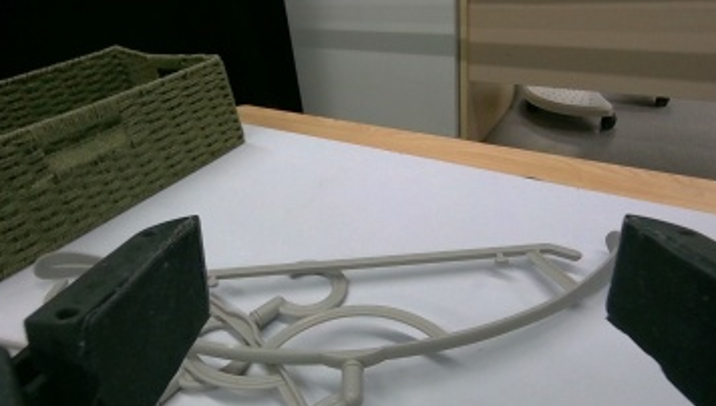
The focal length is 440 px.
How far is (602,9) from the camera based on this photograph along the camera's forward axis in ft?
3.90

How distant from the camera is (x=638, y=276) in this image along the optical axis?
84mm

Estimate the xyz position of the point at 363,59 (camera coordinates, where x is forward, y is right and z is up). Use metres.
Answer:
(1.671, 0.020, 0.549)

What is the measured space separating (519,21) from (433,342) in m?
1.31

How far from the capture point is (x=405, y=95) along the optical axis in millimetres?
1655

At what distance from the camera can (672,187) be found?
16.14 inches

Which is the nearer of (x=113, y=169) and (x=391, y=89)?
(x=113, y=169)

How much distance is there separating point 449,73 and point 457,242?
126.1cm

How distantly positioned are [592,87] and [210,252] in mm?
1296

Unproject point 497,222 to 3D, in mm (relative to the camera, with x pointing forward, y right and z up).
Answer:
(390, 126, -17)

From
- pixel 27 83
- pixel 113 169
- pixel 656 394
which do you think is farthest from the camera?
pixel 27 83

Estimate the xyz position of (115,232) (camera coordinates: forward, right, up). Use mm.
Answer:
(463, -254, -31)

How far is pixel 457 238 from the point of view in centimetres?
37.9

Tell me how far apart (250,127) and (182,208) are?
0.21 m

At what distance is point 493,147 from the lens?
53.1 centimetres

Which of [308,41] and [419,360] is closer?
[419,360]

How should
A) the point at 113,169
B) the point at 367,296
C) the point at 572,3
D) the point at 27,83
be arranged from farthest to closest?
1. the point at 572,3
2. the point at 27,83
3. the point at 113,169
4. the point at 367,296

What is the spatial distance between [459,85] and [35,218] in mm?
1356

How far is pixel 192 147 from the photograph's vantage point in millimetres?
546

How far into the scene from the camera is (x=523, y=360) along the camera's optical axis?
0.891ft

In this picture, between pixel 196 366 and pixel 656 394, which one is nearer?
pixel 656 394

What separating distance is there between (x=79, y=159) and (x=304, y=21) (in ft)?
4.74

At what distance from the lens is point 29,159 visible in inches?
16.28
